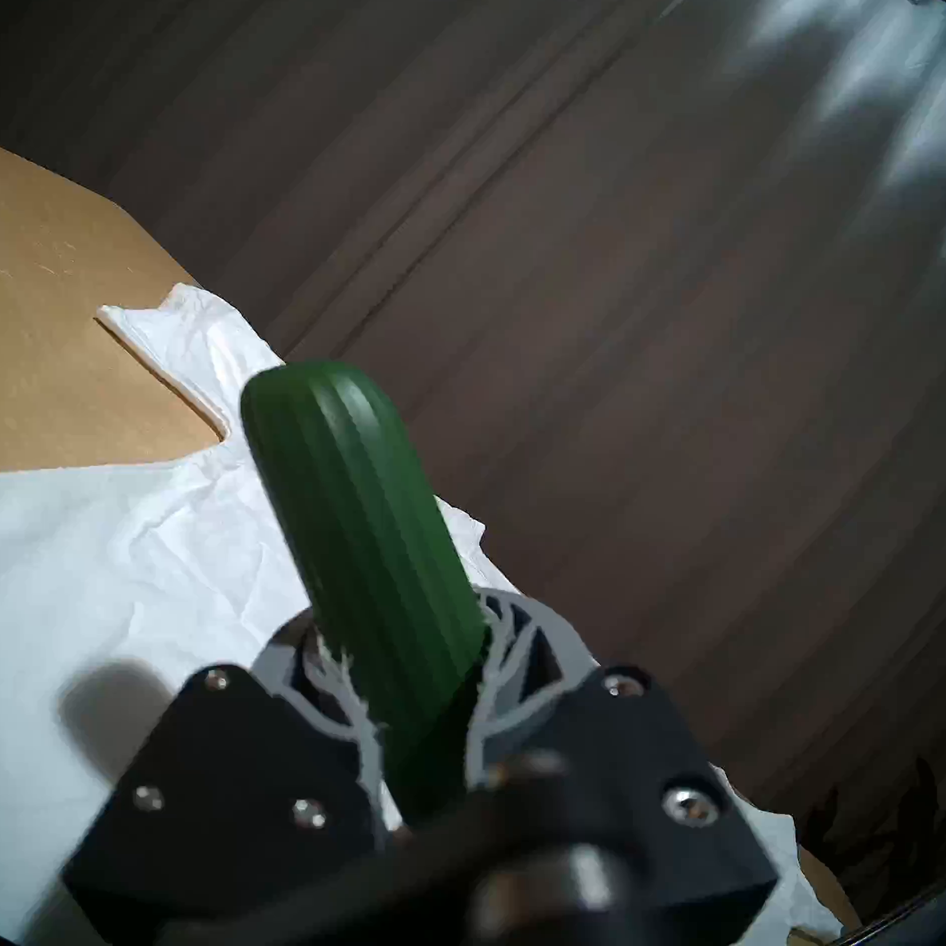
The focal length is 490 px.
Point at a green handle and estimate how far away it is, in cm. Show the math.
Location: (361, 558)
Edge pixels: (293, 364), (442, 718)
Size in the image = sqrt((442 - 293)^2 + (718 - 364)^2) = 384 px
Actual size: about 7.2 cm
Depth = focal length * actual size / size in the image = 490 * 7.2 / 384 = 9.2 cm
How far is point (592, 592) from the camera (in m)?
1.05
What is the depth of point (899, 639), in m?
0.94
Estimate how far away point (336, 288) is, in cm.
104.0
